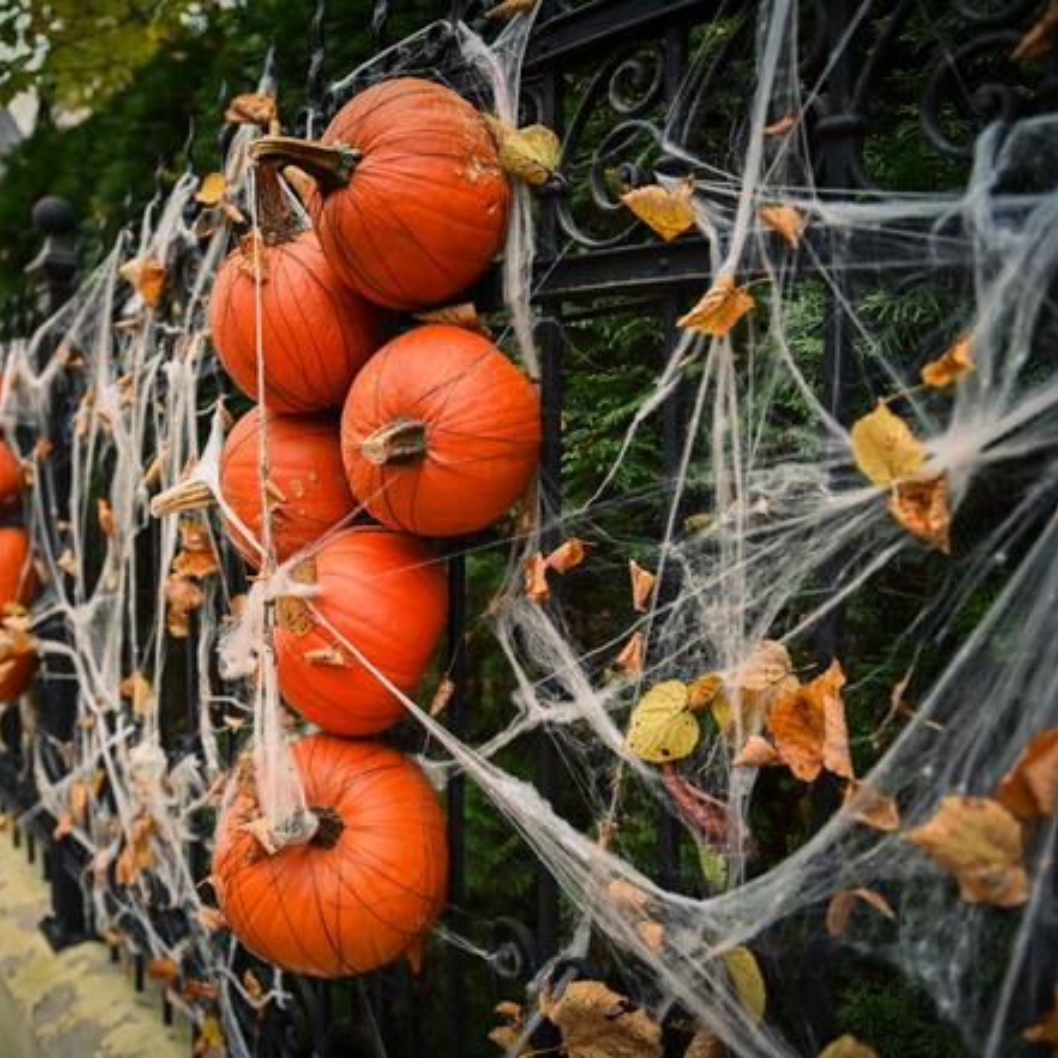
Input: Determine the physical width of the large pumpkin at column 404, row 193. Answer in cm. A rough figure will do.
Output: 23 cm.
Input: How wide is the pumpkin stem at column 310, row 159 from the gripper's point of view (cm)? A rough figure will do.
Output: 3 cm.
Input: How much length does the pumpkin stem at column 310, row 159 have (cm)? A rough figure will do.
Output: 10 cm.
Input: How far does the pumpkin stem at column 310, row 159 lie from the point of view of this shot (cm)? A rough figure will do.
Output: 129 cm.
